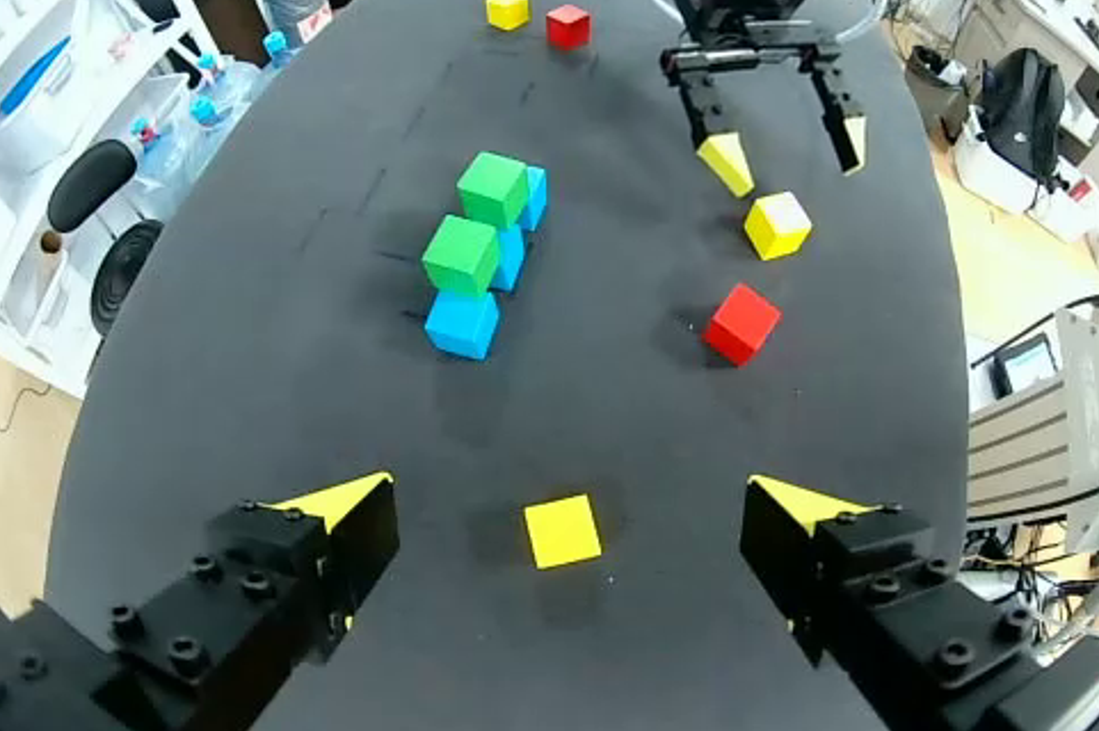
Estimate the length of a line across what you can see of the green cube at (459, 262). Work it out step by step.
True span: about 3.8 cm
Edge pixels: (452, 290), (470, 220)
Span in the image = sqrt((470 - 452)^2 + (290 - 220)^2) = 72 px
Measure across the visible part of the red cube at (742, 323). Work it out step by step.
True span: about 4.1 cm
Edge pixels: (719, 353), (763, 297)
Span in the image = sqrt((763 - 719)^2 + (353 - 297)^2) = 71 px
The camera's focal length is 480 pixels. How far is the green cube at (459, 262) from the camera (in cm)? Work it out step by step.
Depth = focal length * true span / span in the image = 480 * 3.8 / 72 = 25.3 cm
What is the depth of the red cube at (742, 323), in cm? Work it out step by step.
Depth = focal length * true span / span in the image = 480 * 4.1 / 71 = 27.7 cm
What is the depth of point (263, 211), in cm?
33.2
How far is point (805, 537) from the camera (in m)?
0.07
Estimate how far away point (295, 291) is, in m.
0.30
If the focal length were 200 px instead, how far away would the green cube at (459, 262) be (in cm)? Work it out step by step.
Depth = focal length * true span / span in the image = 200 * 3.8 / 72 = 10.6 cm
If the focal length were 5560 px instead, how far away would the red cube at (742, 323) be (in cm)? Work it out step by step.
Depth = focal length * true span / span in the image = 5560 * 4.1 / 71 = 321.1 cm
